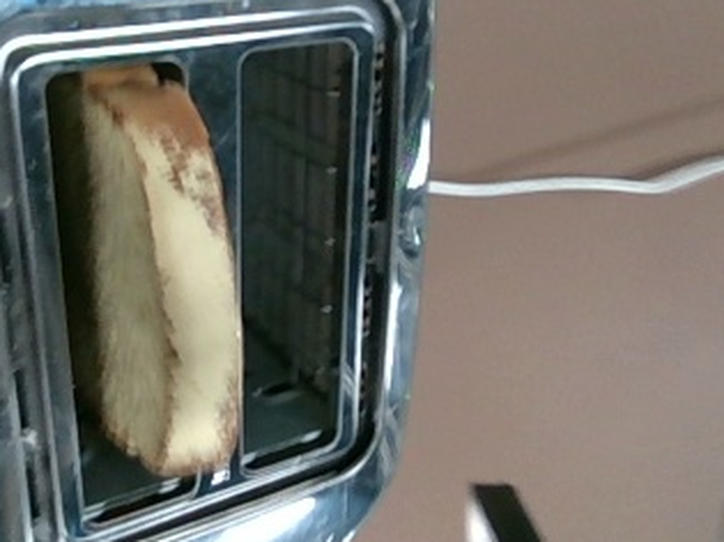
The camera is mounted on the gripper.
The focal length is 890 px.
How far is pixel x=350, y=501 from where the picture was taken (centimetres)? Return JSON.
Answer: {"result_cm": 31.9}
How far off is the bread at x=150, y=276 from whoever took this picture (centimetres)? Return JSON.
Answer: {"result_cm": 20.4}
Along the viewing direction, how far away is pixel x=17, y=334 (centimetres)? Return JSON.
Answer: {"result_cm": 22.4}
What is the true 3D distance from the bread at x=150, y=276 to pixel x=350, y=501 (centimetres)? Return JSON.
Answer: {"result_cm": 14.6}
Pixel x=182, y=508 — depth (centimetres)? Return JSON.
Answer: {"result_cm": 28.2}
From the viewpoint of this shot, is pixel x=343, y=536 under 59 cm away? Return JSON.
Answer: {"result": true}
